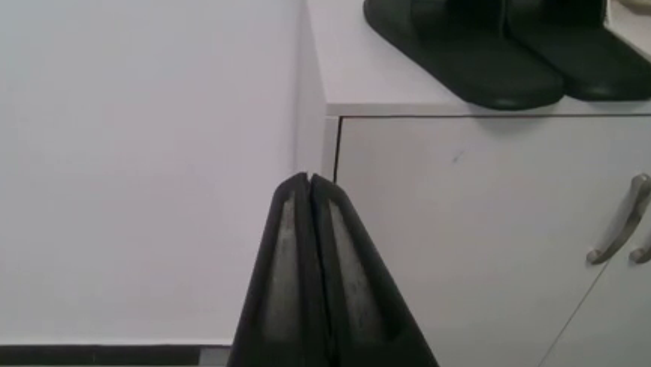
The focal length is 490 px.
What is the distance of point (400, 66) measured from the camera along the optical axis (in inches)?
12.84

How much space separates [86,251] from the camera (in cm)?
66.6

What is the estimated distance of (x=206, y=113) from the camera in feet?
1.84

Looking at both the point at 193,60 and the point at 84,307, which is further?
the point at 84,307

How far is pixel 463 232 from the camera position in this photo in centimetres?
36.5

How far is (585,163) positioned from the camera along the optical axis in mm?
340

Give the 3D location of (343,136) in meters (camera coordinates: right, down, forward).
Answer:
(0.009, -0.028, 0.297)

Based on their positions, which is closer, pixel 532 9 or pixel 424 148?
pixel 424 148

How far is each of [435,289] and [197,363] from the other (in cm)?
59.2

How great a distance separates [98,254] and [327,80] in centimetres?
52.0

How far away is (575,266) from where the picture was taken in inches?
16.02

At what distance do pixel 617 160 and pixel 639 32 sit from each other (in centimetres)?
9.5

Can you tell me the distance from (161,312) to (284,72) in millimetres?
450

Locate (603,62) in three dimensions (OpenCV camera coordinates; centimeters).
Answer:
(16.6, -7.3, 32.4)

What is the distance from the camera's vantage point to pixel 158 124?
56.2 centimetres

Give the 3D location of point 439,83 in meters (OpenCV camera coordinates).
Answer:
(0.067, -0.060, 0.312)

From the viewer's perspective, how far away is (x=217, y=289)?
29.16 inches

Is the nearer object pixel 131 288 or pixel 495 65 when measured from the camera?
pixel 495 65

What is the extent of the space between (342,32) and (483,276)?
216 mm

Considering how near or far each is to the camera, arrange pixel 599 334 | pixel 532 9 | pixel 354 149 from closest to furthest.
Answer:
pixel 354 149 → pixel 532 9 → pixel 599 334

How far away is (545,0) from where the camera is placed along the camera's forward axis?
0.40 meters

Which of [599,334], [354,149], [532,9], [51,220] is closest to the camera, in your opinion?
[354,149]

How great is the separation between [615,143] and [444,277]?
14.6 centimetres
